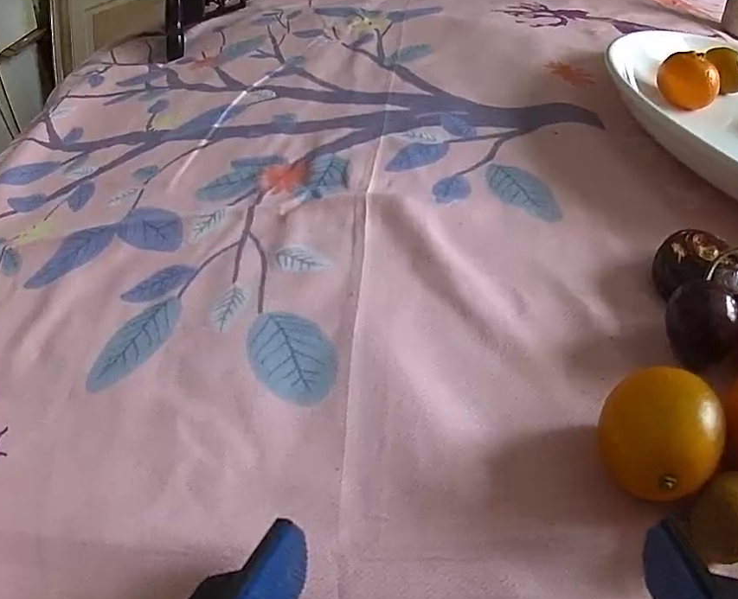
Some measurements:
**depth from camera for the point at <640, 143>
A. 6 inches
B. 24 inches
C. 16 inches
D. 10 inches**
D.

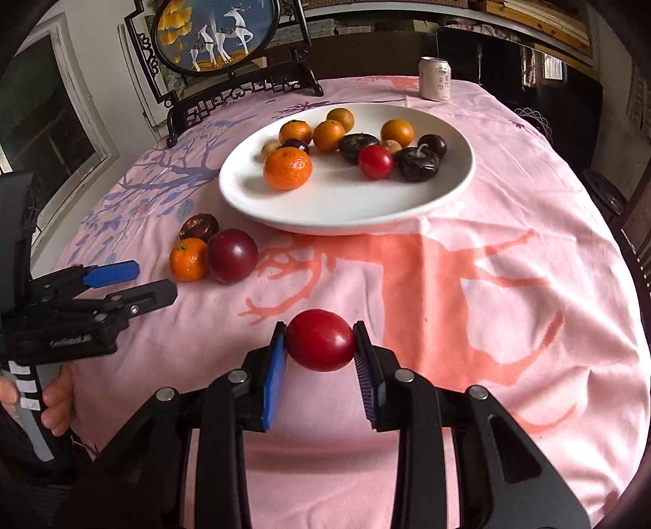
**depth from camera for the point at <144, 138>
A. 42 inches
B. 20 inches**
A.

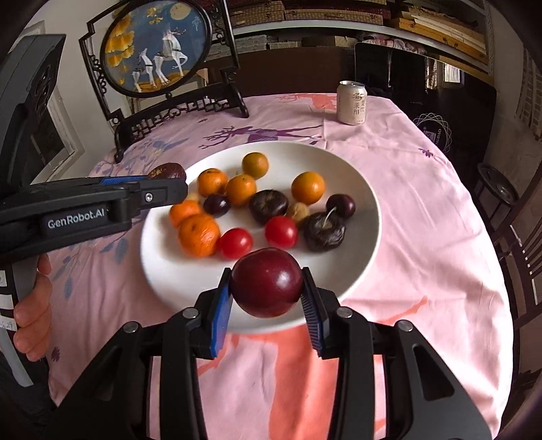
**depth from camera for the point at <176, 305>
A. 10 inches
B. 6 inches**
B.

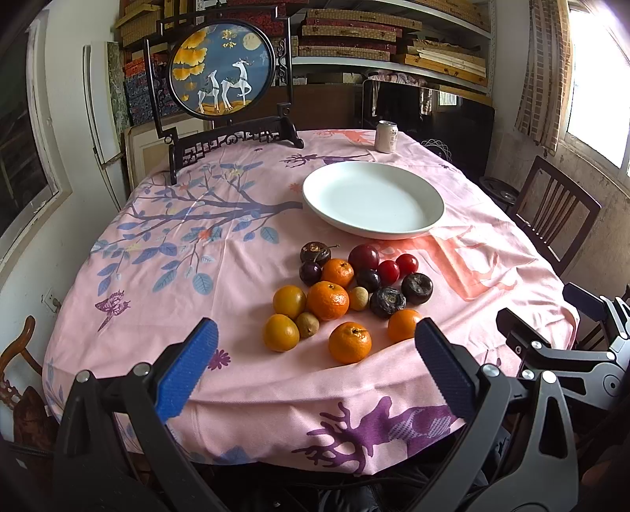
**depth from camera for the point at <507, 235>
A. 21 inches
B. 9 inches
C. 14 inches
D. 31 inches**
C.

